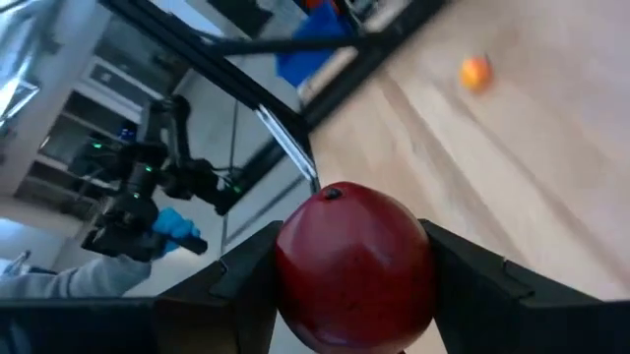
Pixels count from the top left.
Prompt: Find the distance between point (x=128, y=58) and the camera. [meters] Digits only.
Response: 4.793

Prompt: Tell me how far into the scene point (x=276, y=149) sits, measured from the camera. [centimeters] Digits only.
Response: 64.3

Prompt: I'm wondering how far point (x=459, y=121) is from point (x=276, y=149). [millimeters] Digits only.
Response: 369

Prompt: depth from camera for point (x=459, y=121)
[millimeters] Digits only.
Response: 369

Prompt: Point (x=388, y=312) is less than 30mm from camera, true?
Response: no

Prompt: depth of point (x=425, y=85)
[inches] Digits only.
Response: 17.3

